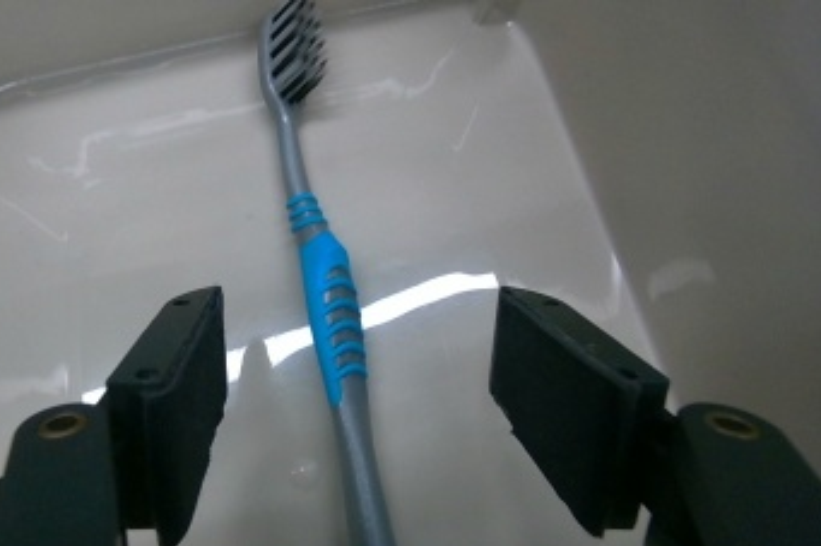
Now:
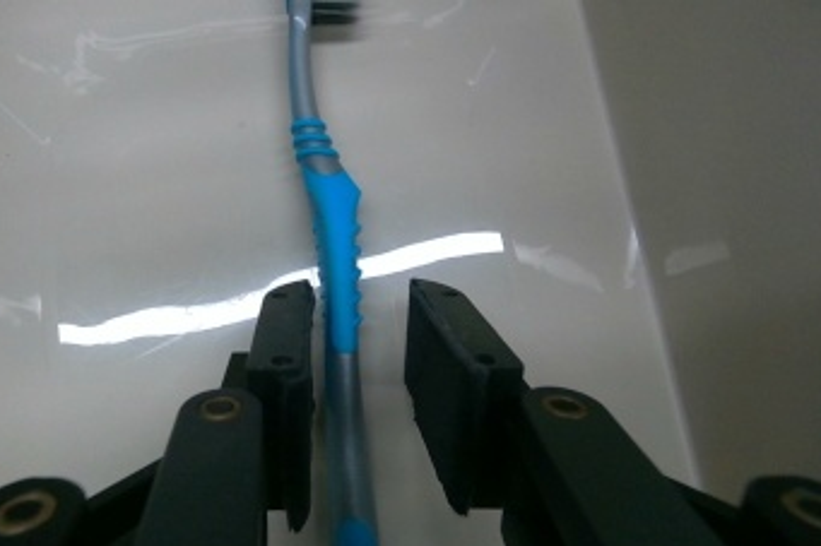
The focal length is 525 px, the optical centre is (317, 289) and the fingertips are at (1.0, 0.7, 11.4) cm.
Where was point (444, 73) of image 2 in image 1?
[426, 138]
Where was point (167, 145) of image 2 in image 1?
[172, 229]
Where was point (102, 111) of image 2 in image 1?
[110, 205]
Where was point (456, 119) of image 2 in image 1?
[440, 176]
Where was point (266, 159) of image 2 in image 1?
[262, 232]
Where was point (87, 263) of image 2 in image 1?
[106, 336]
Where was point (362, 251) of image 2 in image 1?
[357, 303]
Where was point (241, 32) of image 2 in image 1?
[234, 121]
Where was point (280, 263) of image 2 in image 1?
[280, 321]
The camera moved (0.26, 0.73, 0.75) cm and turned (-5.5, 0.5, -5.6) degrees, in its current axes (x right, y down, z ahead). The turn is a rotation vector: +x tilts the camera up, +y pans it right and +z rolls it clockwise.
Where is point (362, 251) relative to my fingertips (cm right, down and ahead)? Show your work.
In image 1: (357, 303)
Lens distortion: small
With the camera's turn undone = (357, 303) rotated by (5.5, -0.5, 5.6) degrees = (353, 256)
Disparity in x = 353 − 362 = -9 px, too small to triangulate
Estimated depth ≈ 11.9 cm
Right of the camera = (x − centre x) × depth / focal length = (362 − 317) × 11.9 / 525 = 1.0 cm
Down from the camera = (y − centre y) × depth / focal length = (251 − 289) × 11.9 / 525 = -0.9 cm
Offset = (right, down, depth) − fingertips = (1.0, -0.9, 11.9) − (1.0, 0.7, 11.4) = (0.0, -1.6, 0.5) cm
Is that point where the fingertips would close? maybe
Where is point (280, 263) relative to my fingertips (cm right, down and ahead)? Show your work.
In image 1: (280, 321)
Lens distortion: small
With the camera's turn undone = (280, 321) rotated by (5.5, -0.5, 5.6) degrees = (275, 267)
Disparity in x = 275 − 280 = -5 px, too small to triangulate
Estimated depth ≈ 11.9 cm
Right of the camera = (x − centre x) × depth / focal length = (280 − 317) × 11.9 / 525 = -0.8 cm
Down from the camera = (y − centre y) × depth / focal length = (263 − 289) × 11.9 / 525 = -0.6 cm
Offset = (right, down, depth) − fingertips = (-0.8, -0.6, 11.9) − (1.0, 0.7, 11.4) = (-1.8, -1.3, 0.5) cm
Is that point where the fingertips would close? maybe
